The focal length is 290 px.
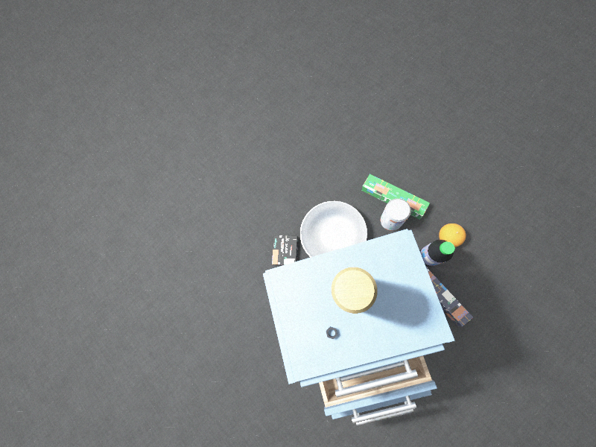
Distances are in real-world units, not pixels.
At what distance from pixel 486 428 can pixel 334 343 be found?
61.1 cm

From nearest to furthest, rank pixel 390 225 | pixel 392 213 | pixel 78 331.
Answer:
pixel 392 213, pixel 390 225, pixel 78 331

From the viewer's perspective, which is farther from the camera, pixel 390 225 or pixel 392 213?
pixel 390 225

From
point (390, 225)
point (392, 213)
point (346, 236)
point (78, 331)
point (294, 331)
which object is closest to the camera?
point (294, 331)

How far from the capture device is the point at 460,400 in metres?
0.759

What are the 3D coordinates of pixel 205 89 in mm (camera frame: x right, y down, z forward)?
(-359, -518, 1124)

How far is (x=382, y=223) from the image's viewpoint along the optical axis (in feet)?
2.862

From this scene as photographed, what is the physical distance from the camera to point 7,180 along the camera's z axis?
1.165 metres

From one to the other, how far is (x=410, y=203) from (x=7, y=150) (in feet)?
5.234

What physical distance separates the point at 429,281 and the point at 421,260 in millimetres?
34

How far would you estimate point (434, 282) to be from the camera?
0.795 meters

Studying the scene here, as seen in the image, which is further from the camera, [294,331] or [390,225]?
[390,225]

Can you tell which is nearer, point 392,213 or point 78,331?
point 392,213

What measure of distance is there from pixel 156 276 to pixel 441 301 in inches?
34.61

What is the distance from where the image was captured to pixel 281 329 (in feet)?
1.523

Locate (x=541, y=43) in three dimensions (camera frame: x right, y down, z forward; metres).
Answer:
(0.805, -0.595, 0.960)

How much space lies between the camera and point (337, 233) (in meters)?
0.908

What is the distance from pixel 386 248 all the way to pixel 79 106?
54.43 inches

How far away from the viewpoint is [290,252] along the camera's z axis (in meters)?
0.893

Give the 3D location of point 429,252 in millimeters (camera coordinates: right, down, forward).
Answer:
(342, 77, 755)

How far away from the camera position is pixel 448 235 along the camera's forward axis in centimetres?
80.5

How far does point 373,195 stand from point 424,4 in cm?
76.3

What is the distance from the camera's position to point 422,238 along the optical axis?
870 mm
